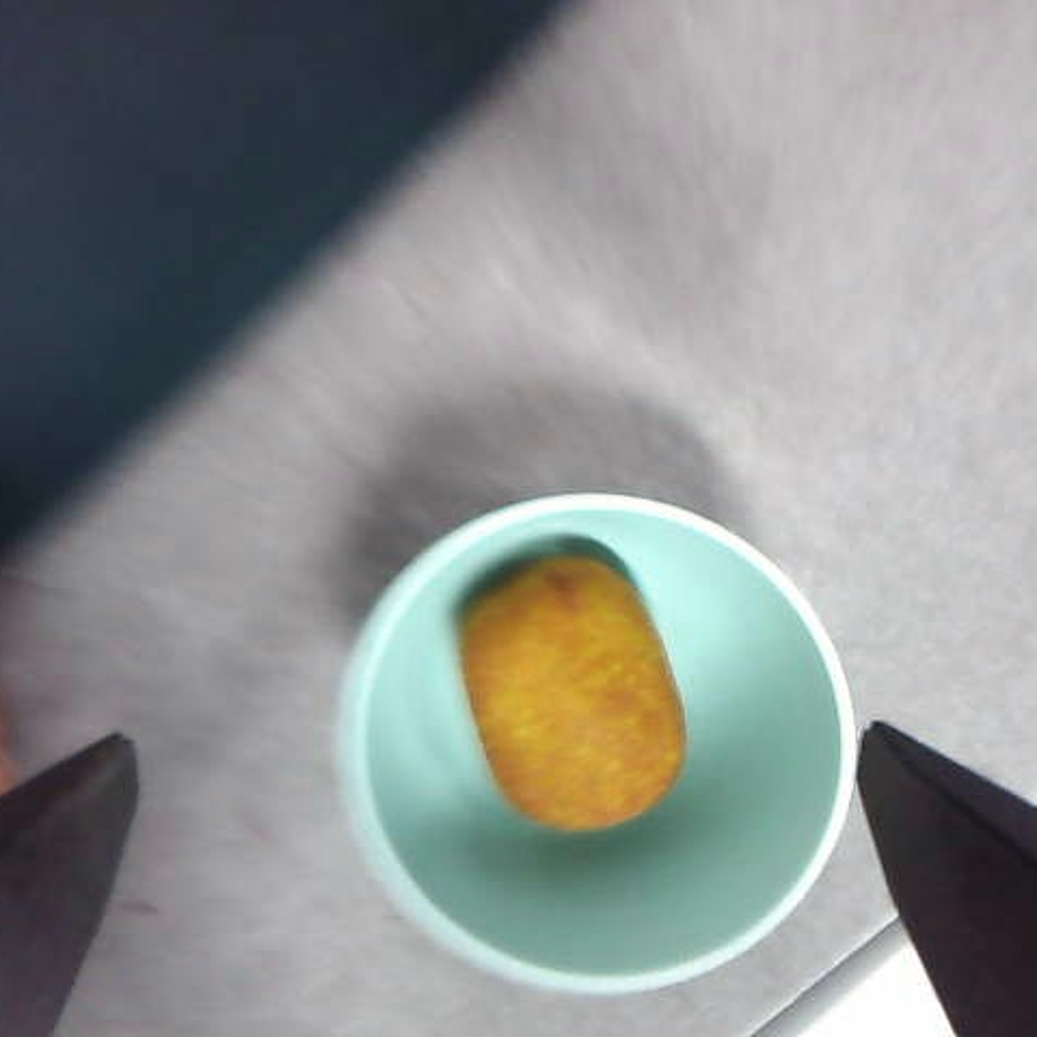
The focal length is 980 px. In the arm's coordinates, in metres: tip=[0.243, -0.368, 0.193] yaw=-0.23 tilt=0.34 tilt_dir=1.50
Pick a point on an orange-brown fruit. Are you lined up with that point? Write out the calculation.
Orange-brown fruit: at (564, 664)
Going straight down, the gripper lands at: (537, 624)
Error right in the image ≈ 0.006 m
Error up in the image ≈ -0.010 m
Image right, in the arm's axes = (cos(yaw), sin(yaw)) = (cos(-0.23), sin(-0.23)) = (0.974, -0.228)
Image up, in the arm's axes = (-sin(yaw), cos(yaw)) = (0.228, 0.974)
Move = error right × image right + error up × image up = 0.006 × (0.974, -0.228) + (-0.010) × (0.228, 0.974) = (0.004, -0.011) m
New position = tip + move = (0.243, -0.368) + (0.004, -0.011) = (0.247, -0.379) m
Distance to move = √(0.004² + (-0.011)²) = 0.012 m
Lined up (within 0.02 m)? 0.012 < 0.02, so yes
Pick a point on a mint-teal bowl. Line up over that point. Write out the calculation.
Mint-teal bowl: at (638, 906)
Going straight down, the gripper lands at: (537, 624)
Error right in the image ≈ 0.026 m
Error up in the image ≈ -0.076 m
Image right, in the arm's axes = (cos(yaw), sin(yaw)) = (cos(-0.23), sin(-0.23)) = (0.974, -0.228)
Image up, in the arm's axes = (-sin(yaw), cos(yaw)) = (0.228, 0.974)
Move = error right × image right + error up × image up = 0.026 × (0.974, -0.228) + (-0.076) × (0.228, 0.974) = (0.008, -0.080) m
New position = tip + move = (0.243, -0.368) + (0.008, -0.080) = (0.251, -0.448) m
Distance to move = √(0.008² + (-0.080)²) = 0.080 m
Lined up before moving (within 0.02 m)? 0.080 ≥ 0.02, so no
